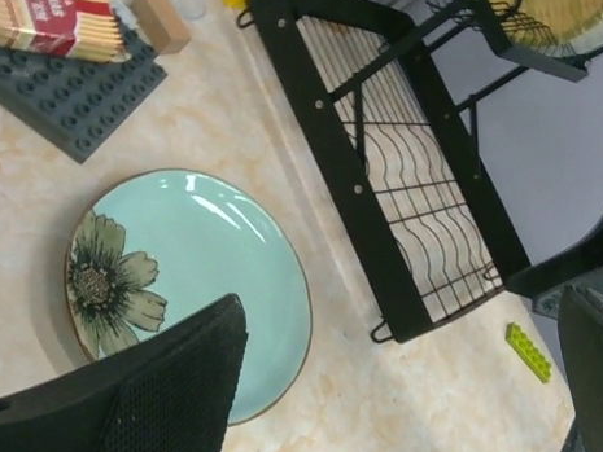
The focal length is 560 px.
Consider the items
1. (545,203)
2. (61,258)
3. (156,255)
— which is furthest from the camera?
(545,203)

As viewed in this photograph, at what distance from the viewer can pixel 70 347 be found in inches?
14.99

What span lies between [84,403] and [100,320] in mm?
320

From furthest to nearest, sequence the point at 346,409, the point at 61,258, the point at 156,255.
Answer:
the point at 346,409 > the point at 156,255 > the point at 61,258

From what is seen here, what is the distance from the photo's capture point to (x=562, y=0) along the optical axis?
532mm

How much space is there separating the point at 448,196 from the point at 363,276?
22.3cm

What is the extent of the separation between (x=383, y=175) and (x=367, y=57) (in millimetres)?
199

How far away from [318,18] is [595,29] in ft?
1.12

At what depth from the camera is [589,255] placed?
0.43 m

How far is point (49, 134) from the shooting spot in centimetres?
42.7

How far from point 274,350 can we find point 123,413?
38.0 centimetres

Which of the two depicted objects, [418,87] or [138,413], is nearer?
[138,413]

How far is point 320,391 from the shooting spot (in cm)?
49.1

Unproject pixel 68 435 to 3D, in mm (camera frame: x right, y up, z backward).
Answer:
(-29, -26, -76)

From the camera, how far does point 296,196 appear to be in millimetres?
578

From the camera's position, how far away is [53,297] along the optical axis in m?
0.39

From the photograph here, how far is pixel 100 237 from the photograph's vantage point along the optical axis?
410 millimetres

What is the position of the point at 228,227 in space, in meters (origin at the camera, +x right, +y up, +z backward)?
(-0.058, -0.001, -0.487)

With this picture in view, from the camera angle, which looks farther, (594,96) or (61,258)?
(594,96)

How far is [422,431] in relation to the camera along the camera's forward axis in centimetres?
54.9

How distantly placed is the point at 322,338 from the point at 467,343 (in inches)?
9.42

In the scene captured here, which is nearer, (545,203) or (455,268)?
(455,268)

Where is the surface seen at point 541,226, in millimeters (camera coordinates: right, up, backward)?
(373, 0, -824)
